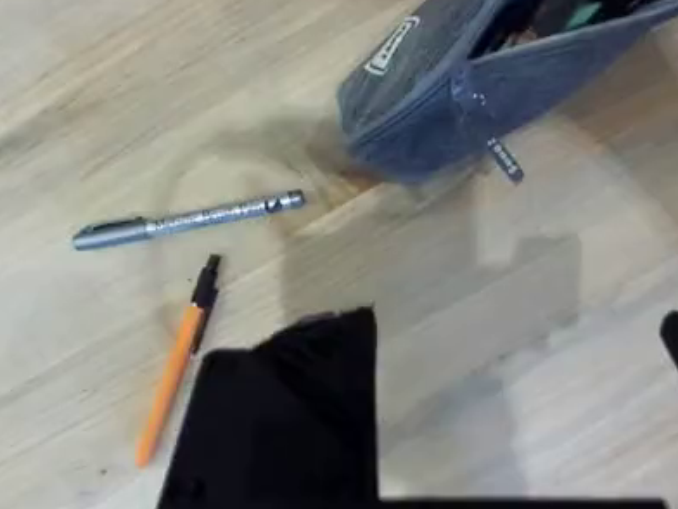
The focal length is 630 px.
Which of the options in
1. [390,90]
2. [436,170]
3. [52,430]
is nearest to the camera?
[390,90]

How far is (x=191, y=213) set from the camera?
15.76 inches

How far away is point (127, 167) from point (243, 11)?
0.12 meters

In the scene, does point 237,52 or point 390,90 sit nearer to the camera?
point 390,90

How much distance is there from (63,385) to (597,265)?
35.5 centimetres

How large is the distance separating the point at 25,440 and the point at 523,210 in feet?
1.16

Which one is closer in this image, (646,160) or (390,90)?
(390,90)

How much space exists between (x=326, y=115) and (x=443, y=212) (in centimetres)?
9.6

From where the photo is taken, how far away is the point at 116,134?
39.9 centimetres

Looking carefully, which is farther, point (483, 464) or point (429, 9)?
point (483, 464)

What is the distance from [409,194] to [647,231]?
0.524 ft

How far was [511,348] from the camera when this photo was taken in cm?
41.0

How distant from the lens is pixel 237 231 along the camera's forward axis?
15.90 inches

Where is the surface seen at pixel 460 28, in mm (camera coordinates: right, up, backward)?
(59, 109, -306)

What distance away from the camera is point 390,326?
408 millimetres

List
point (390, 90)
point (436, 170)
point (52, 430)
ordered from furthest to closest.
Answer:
point (52, 430) → point (436, 170) → point (390, 90)

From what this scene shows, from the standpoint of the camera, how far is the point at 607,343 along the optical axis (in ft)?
1.34

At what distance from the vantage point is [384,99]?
13.03 inches

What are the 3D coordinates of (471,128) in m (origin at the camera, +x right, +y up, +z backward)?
(0.075, 0.070, -0.353)

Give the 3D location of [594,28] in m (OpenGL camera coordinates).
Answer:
(0.131, 0.115, -0.319)

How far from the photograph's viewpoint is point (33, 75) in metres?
0.40

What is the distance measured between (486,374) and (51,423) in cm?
28.5

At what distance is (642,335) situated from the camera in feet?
1.34
